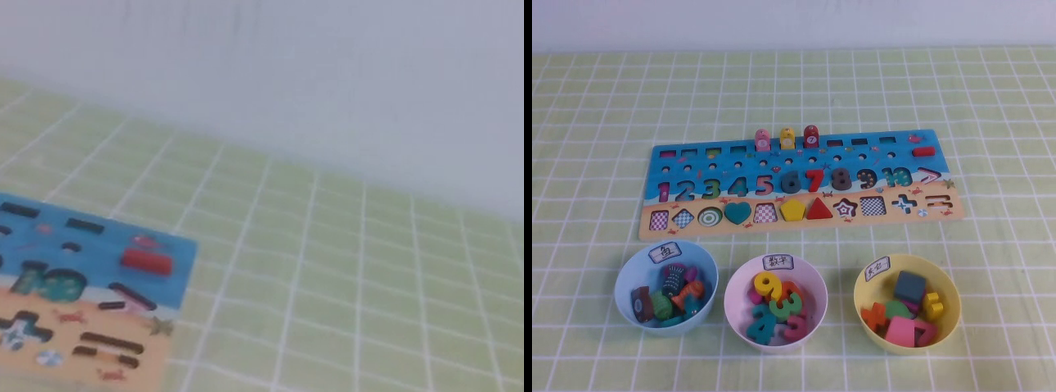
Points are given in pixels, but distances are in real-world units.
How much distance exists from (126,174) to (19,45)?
0.215 metres

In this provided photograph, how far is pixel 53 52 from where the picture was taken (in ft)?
2.584

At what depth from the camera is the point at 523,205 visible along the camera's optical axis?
779mm

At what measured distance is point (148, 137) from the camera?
75.5 cm

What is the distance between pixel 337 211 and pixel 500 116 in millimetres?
184

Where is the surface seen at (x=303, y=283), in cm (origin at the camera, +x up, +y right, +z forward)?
(-6.3, 2.9, 57.4)

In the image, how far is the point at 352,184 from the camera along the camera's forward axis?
2.535 feet

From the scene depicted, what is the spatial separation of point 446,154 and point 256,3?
22.9 cm

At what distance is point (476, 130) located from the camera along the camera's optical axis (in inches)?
29.75

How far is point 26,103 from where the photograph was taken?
2.489ft

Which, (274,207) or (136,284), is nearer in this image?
(136,284)

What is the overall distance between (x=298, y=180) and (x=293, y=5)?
160mm

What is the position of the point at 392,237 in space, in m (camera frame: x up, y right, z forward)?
(-0.036, 0.111, 0.680)

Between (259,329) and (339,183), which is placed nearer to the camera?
(259,329)

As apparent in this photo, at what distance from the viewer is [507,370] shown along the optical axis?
1.739ft

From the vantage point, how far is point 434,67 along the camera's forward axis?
73.8 centimetres

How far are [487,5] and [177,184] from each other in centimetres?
31.4

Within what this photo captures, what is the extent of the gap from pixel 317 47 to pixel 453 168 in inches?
6.93

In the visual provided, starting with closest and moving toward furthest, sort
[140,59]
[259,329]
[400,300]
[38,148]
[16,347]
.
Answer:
[16,347]
[259,329]
[400,300]
[38,148]
[140,59]

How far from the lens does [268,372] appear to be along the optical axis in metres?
0.469

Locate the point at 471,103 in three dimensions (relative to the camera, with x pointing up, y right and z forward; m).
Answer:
(0.087, 0.195, 0.747)

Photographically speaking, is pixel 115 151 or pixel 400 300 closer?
pixel 400 300

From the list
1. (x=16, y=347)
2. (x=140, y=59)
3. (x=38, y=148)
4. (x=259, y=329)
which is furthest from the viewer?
(x=140, y=59)
